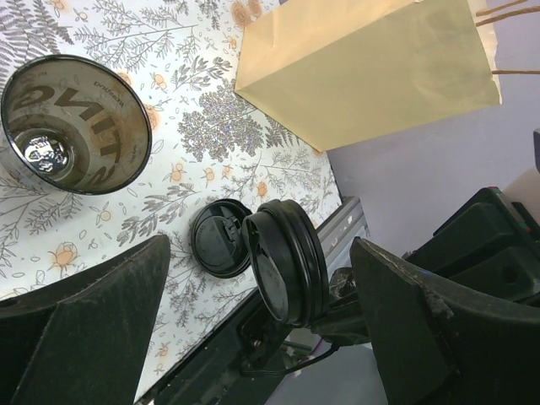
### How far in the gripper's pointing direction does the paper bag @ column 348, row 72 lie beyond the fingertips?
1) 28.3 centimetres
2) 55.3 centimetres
1) 28.3 centimetres

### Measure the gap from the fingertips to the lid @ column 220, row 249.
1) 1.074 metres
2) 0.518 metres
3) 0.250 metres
3) 0.250 metres

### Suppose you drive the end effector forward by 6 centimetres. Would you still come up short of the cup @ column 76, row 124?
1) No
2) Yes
2) Yes

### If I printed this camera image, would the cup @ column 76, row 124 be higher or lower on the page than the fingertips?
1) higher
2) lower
1) higher

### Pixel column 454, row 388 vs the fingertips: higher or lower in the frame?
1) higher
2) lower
2) lower

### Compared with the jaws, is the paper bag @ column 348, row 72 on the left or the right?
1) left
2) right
2) right

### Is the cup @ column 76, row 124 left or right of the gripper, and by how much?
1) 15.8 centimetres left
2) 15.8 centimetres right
1) 15.8 centimetres left

